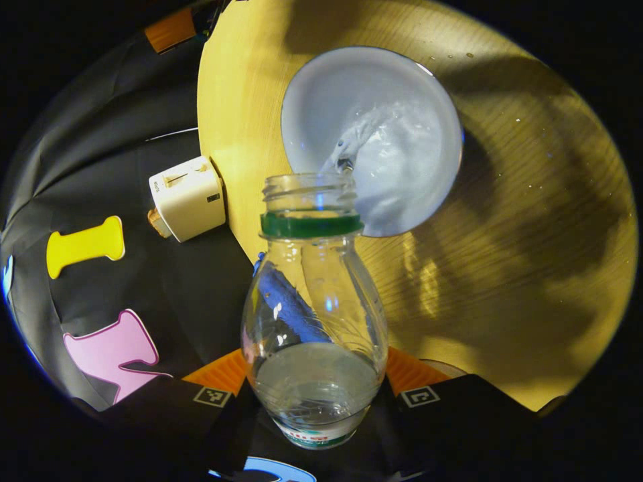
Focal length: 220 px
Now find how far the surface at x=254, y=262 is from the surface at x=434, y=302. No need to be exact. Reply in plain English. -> Somewhere around 0.44 m.
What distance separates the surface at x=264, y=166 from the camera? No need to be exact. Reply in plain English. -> Roughly 0.25 m.
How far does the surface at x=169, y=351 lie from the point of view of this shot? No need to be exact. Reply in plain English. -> About 0.31 m.
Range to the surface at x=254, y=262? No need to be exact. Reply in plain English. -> Somewhere near 0.51 m.
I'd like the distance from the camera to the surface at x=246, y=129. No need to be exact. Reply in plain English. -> The surface at x=246, y=129 sits about 0.24 m away.
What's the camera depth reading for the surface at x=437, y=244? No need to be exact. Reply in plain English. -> The surface at x=437, y=244 sits about 0.13 m away.
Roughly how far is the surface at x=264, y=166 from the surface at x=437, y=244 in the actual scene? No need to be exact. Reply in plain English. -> I'd say 0.22 m.
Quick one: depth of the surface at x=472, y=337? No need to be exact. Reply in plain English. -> The surface at x=472, y=337 sits about 0.13 m away.
